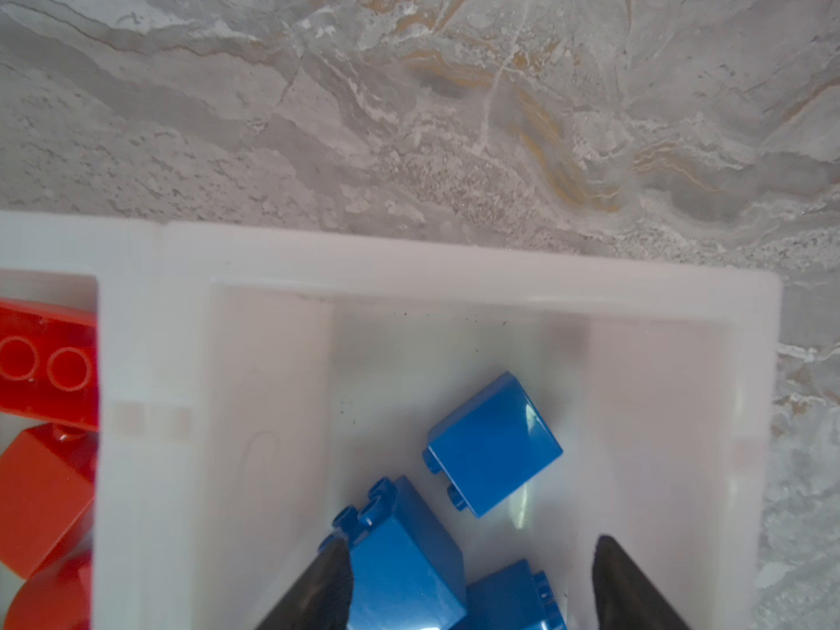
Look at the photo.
Trimming one side off the image so that the red lego at (24, 350) stays in, which side goes, the right or left?
=> Right
If the blue brick at (491, 443) is nudged a bit to the left in the camera view, does the horizontal gap between it and the red lego at (24, 350) shrink?
=> Yes
